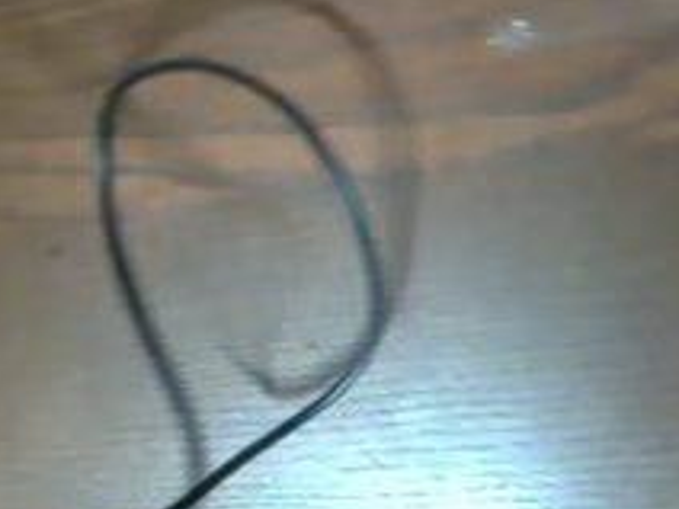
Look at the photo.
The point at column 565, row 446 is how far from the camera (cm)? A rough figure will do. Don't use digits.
thirty-eight centimetres
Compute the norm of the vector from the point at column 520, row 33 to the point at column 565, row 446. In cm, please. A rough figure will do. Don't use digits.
fifteen centimetres
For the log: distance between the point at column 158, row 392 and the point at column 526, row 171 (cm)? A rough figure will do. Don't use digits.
seventeen centimetres
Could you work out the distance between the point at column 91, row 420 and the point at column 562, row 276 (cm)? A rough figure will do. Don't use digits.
twenty centimetres
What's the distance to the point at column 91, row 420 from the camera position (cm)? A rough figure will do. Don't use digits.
forty-three centimetres
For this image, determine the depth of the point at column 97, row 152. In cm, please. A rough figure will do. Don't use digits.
forty-one centimetres
